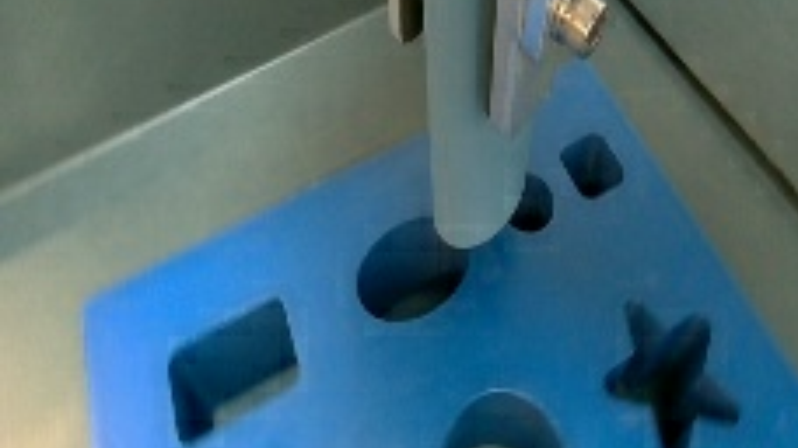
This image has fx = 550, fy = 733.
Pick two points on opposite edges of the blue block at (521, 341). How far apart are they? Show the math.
True size ≈ 25.2 cm
Edge pixels: (85, 341), (768, 341)
Size in the image = 768 − 85 = 683 px
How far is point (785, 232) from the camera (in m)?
0.280
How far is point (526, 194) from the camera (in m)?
0.241
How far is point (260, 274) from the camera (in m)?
0.213
